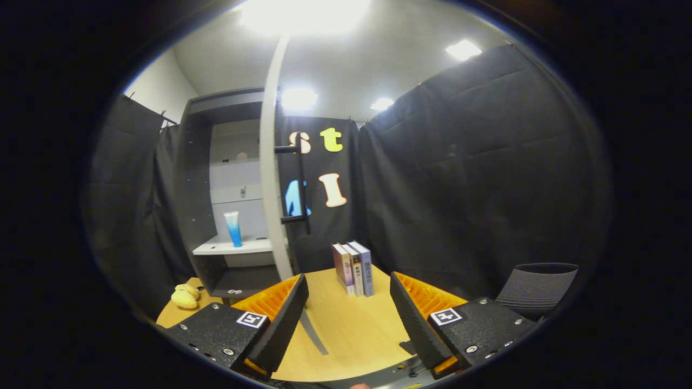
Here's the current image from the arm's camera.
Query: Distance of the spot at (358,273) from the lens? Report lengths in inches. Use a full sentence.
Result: The distance between the lens and the spot at (358,273) is 24.5 in.
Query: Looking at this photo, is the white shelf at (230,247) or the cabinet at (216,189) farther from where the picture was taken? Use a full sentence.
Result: Out of the white shelf at (230,247) and the cabinet at (216,189), the one further from the camera is the cabinet.
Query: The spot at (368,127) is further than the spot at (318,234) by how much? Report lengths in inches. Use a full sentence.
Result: Measured from the camera, the spot at (368,127) sits behind the spot at (318,234) by 10.3 in.
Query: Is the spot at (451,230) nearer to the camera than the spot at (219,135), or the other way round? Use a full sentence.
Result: Comparing the spot at (219,135) and the spot at (451,230), the smaller distance from the camera belongs to the spot at (219,135).
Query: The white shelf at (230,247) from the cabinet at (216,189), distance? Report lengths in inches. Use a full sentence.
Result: Measured point to point, the white shelf at (230,247) and the cabinet at (216,189) are 14.5 in apart.
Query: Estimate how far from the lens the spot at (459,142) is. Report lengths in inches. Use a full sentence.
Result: The scene depth at the spot at (459,142) is 27.9 in.
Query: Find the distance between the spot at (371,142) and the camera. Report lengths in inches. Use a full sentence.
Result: The scene depth at the spot at (371,142) is 58.7 in.
